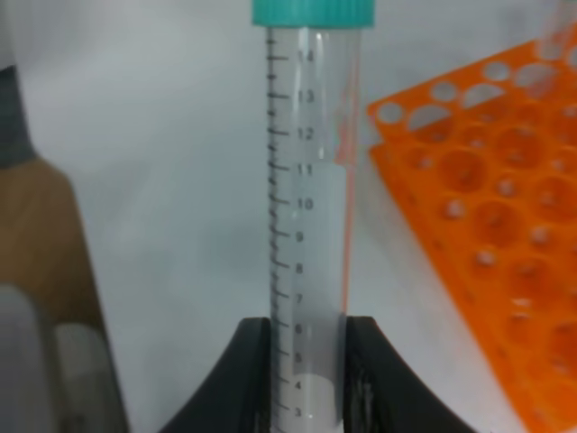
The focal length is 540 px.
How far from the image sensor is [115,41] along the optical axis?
1.551ft

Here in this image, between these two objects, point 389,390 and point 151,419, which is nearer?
point 389,390

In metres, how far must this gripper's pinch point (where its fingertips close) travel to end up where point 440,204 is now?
0.206

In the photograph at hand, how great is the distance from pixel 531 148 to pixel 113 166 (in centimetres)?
29.1

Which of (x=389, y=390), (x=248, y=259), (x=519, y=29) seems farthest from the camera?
(x=519, y=29)

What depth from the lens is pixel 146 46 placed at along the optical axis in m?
0.464

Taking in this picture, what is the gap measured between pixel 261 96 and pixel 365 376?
1.140ft

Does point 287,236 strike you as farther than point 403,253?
No

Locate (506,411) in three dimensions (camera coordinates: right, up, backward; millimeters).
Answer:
(120, -104, -299)

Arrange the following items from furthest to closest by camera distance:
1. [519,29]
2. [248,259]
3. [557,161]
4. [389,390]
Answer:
[519,29], [248,259], [557,161], [389,390]

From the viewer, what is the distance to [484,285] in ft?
0.948

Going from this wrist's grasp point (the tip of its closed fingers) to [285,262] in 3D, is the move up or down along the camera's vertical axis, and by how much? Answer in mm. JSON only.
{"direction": "up", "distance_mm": 22}

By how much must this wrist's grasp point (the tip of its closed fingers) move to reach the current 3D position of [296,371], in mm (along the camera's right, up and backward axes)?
(-3, 1, 13)

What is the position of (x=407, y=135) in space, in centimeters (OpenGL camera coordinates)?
(7.2, 5.0, -32.5)

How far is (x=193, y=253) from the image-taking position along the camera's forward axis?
37.1 centimetres

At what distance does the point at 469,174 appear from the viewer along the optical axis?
0.323 meters

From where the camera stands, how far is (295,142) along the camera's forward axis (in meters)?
0.098

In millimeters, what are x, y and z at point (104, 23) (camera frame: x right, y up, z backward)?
(-161, 174, -485)

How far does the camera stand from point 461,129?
12.86 inches

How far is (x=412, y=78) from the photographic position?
0.407m

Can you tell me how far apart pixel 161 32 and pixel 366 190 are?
0.234m

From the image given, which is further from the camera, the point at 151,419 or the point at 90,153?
the point at 90,153

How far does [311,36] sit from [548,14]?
392 millimetres

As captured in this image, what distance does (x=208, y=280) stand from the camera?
1.181 feet

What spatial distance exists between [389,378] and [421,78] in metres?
0.351

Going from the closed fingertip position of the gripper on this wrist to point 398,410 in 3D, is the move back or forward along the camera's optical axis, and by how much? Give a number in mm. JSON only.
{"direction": "back", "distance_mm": 39}

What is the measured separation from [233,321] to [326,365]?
244 mm
